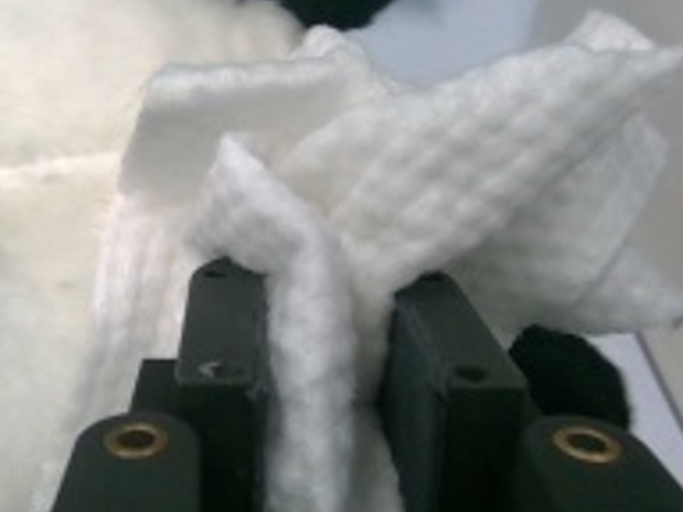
Compared with the surface at (350, 236), is the surface at (23, 467) closer to the camera? Answer: No
Distance of the surface at (225, 193) from the lens? Report lengths in inches. Number only. Answer: 3.9
distance camera the surface at (599, 321)
Report lengths in inches. Number only. Answer: 4.5
camera to the surface at (44, 261) distance pls
Report lengths in inches. Number only. Answer: 5.3
Please verify whether the lens is less than 3 inches from the surface at (617, 62). Answer: No
What distance is the surface at (407, 510) from the camera at? Report lengths in inches. Number only. Answer: 3.4
